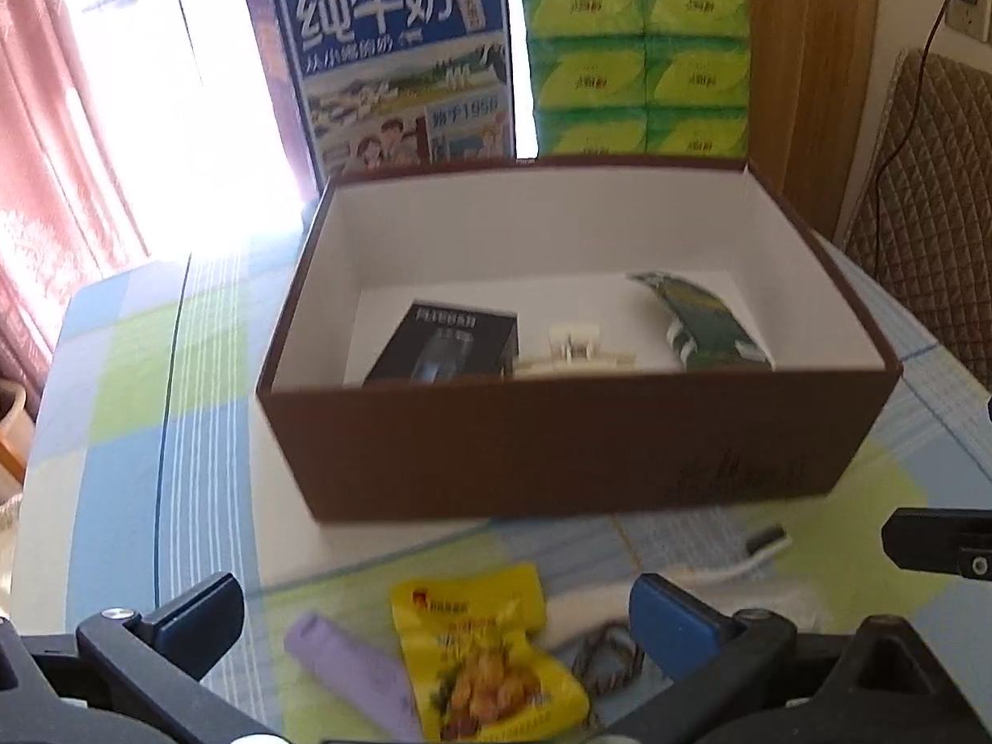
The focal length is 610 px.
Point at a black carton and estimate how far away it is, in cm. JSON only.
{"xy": [449, 342], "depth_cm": 39.1}
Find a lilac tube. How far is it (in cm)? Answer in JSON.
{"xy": [361, 672], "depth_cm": 27.9}
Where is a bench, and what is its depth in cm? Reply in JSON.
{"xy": [126, 369], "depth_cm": 48.5}
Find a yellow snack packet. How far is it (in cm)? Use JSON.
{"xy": [489, 665], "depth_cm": 27.0}
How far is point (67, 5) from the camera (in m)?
0.850
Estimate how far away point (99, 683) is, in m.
0.082
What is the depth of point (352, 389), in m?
0.267
